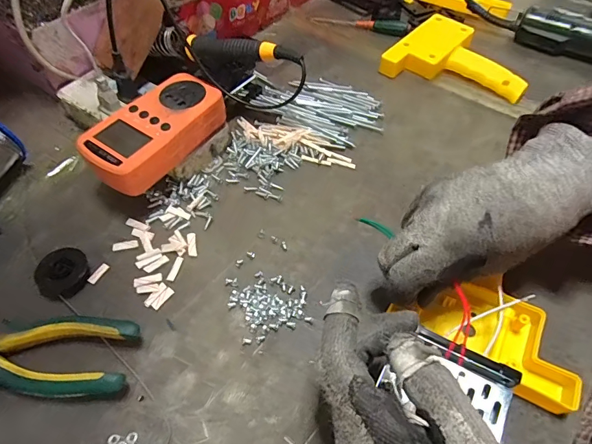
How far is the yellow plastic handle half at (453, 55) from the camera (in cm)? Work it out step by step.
Edges: (381, 54), (528, 85)
True span ≈ 18.7 cm
Apparent span = √((528 - 381)² + (85 - 54)²) = 150 px
Focal length ≈ 390 px
Distance = focal length · true span / apparent span = 390 · 18.7 / 150 = 48.6 cm
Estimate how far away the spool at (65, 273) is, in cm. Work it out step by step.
Edges: (33, 273), (90, 273)
True span ≈ 4.6 cm
Apparent span = 90 - 33 = 57 px
Distance = focal length · true span / apparent span = 390 · 4.6 / 57 = 31.5 cm
